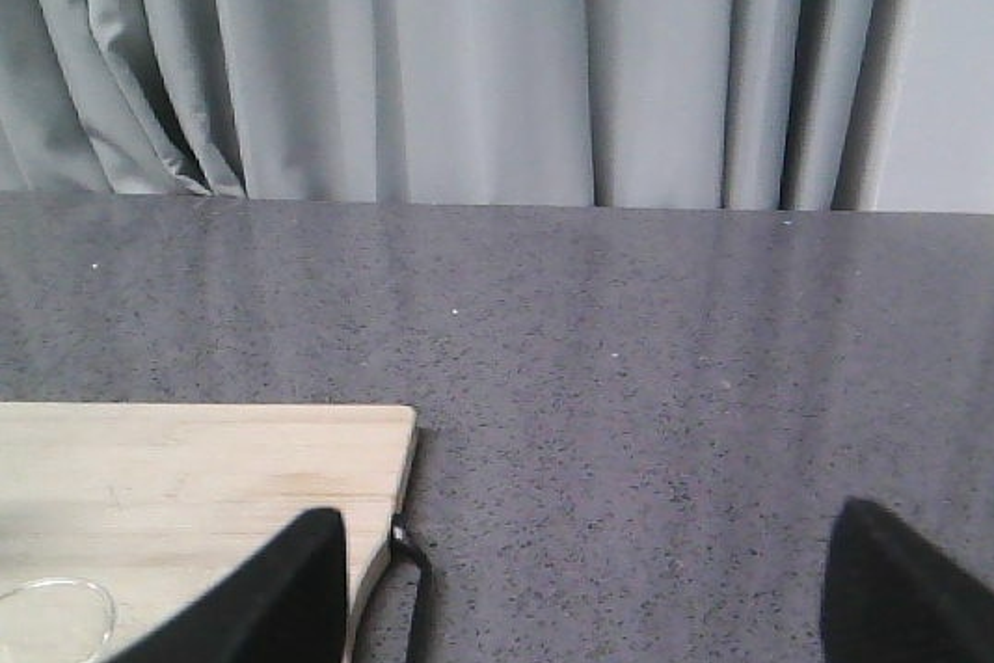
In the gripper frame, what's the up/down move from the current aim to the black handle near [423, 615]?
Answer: Down by 17.6 centimeters.
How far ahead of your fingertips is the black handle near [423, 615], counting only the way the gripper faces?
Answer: ~21.3 centimeters.
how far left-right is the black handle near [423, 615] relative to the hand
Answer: Left by 7.1 centimeters.
